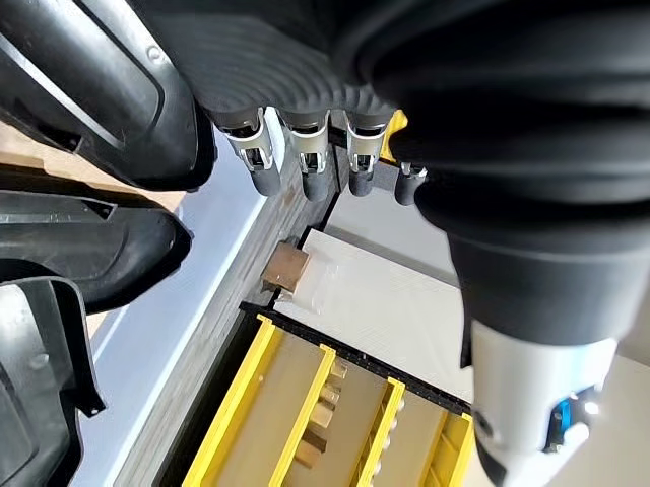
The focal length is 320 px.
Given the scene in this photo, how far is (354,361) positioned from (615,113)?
1.46m

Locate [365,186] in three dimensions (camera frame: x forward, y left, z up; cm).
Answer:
(18.7, -1.9, 4.4)

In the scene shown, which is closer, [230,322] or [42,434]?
[42,434]

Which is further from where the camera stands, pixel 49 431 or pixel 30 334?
pixel 49 431

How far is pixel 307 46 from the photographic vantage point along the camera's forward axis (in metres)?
0.07

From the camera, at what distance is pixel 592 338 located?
0.07 m

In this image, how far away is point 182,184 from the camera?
1.241 feet

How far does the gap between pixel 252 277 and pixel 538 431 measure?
1.38 meters

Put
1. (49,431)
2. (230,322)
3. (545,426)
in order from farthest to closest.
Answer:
(230,322)
(49,431)
(545,426)

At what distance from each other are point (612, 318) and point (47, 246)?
1.254ft

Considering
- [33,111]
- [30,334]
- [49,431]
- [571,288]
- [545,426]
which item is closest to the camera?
[571,288]

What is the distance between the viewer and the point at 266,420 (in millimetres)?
1453

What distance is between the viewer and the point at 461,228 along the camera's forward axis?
69 mm

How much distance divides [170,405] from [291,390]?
0.53 meters

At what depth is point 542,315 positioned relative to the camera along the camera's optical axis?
6.8 cm

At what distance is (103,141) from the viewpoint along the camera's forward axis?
28.5 centimetres

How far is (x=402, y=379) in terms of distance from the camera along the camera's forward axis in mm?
1382

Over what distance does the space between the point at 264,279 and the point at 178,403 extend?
0.60 meters

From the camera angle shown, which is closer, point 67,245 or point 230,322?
point 67,245

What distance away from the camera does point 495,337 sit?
3.17 inches

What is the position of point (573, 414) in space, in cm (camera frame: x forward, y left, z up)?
(8.5, -6.4, -4.1)

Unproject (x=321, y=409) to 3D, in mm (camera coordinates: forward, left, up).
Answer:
(1390, 46, -644)
